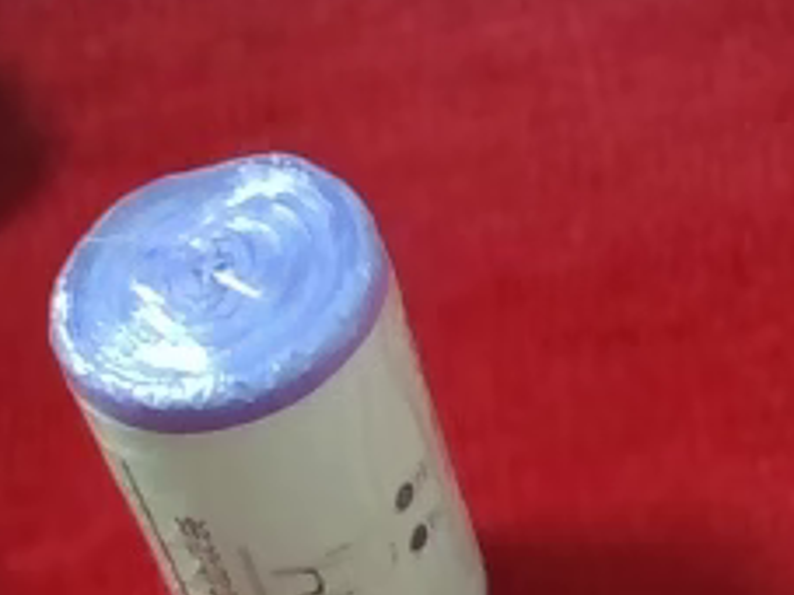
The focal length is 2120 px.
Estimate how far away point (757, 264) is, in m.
0.537
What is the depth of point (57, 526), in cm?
51.5
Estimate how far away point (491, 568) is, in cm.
48.7
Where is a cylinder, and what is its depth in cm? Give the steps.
Position in the image: (274, 446)
Endpoints: (137, 519), (424, 381)
Size in the image = √((424 - 137)² + (519 - 381)²) = 318 px
Physical size ≈ 6.1 cm
Distance = focal length × physical size / size in the image = 2120 × 6.1 / 318 = 40.7 cm
